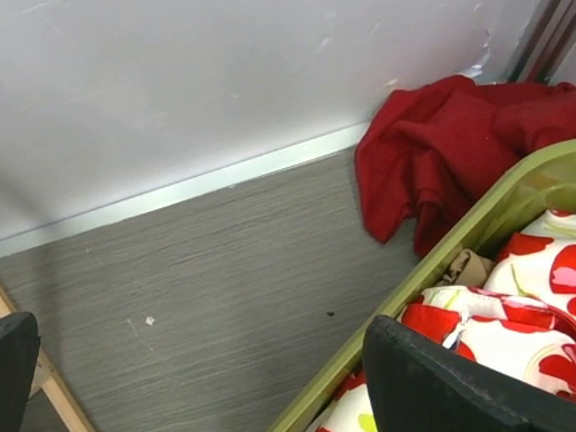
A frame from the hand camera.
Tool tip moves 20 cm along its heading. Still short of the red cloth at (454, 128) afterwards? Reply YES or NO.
YES
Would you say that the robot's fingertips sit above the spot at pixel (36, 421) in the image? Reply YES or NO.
YES.
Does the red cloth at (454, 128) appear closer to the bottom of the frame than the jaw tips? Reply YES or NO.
NO.
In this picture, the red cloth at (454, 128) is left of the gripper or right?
Right, I think.
